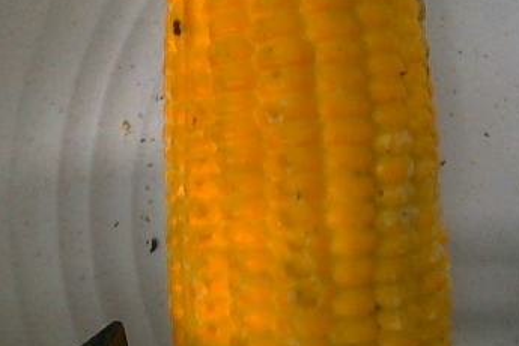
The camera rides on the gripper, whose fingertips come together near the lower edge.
Seen from the wrist camera, the corn located at column 309, row 262 is offset from the fingertips by eight millimetres to the left.
In camera coordinates, the corn located at column 309, row 262 has a depth of eighty-five millimetres.
In the wrist view, the vertical jog that puts the tool tip in line with the corn located at column 309, row 262 is twenty millimetres up.
